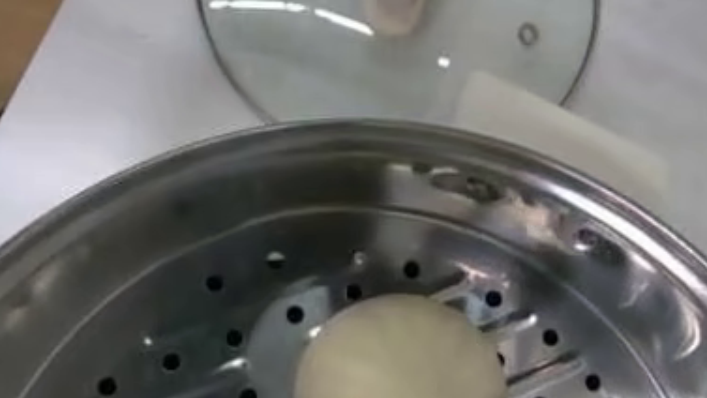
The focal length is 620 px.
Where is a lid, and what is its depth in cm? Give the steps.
Position in the image: (359, 14)
Edge pixels: (205, 22), (593, 22)
Span in the image = 593 - 205 = 388 px
Physical span ~ 27.4 cm
Depth = focal length * physical span / span in the image = 620 * 27.4 / 388 = 43.8 cm
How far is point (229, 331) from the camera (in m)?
0.24
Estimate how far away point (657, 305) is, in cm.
20.5
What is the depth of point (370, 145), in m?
0.23
